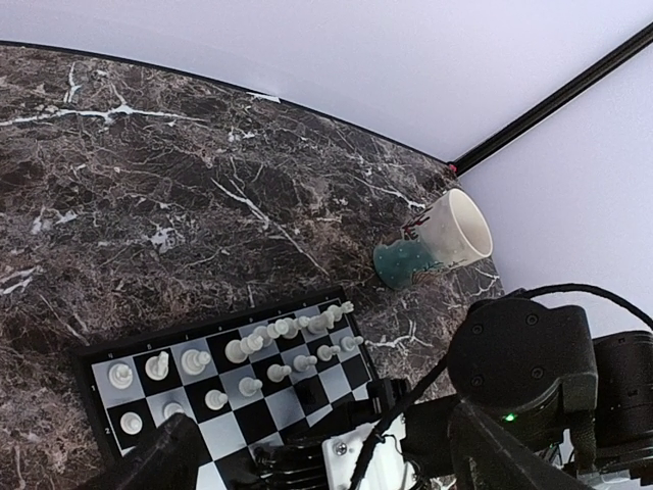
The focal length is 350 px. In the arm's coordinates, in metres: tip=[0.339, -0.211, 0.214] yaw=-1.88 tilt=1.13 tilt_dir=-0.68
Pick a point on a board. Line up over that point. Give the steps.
Board: at (291, 405)
Spot straight below the gripper: (165, 433)
Offset right in the image ≈ 0.104 m
Offset up in the image ≈ 0.036 m
Image right, in the arm's axes = (cos(yaw), sin(yaw)) = (cos(-1.88), sin(-1.88)) = (-0.304, -0.953)
Image up, in the arm's axes = (-sin(yaw), cos(yaw)) = (0.953, -0.304)
Move = offset right · image right + offset up · image up = 0.104 · (-0.304, -0.953) + 0.036 · (0.953, -0.304) = (0.003, -0.110) m
Goal = tip + move = (0.339, -0.211) + (0.003, -0.110) = (0.342, -0.321) m
Distance to move = √(0.003² + (-0.110)²) = 0.110 m
Lined up before the move (within 0.02 m)? 0.110 ≥ 0.02, so no
